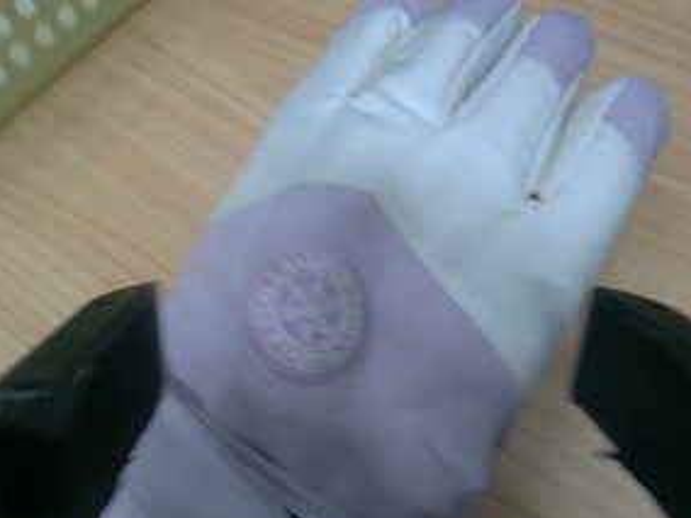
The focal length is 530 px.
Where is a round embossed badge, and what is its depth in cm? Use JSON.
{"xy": [307, 317], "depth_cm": 12.1}
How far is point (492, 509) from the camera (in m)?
0.166
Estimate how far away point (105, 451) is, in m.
0.073
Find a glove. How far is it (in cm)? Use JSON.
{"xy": [412, 237], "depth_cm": 12.7}
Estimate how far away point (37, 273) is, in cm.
21.7
